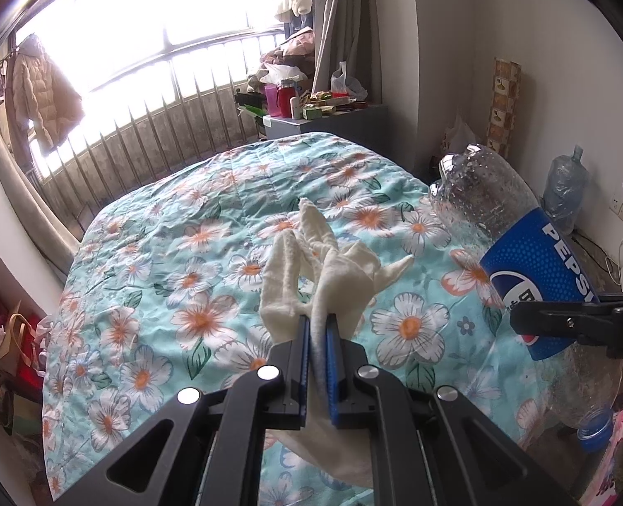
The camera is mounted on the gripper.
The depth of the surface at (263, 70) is 1.26 m.
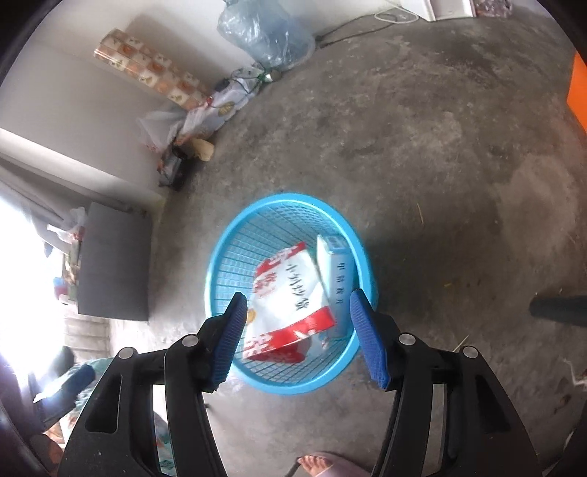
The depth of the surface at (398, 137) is 0.44 m.
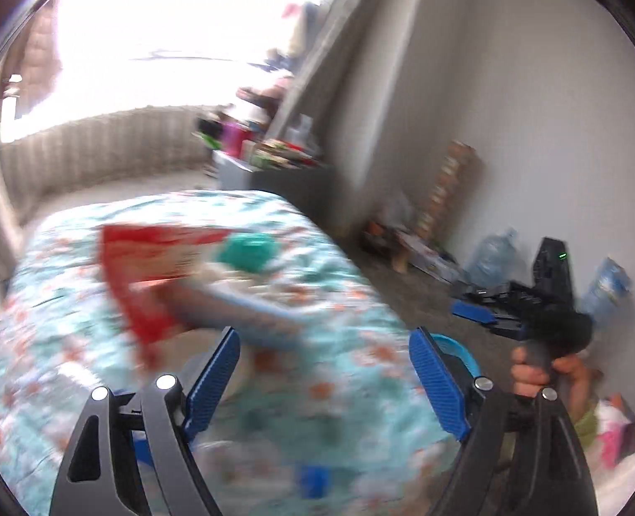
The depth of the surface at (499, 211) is 1.30 m.
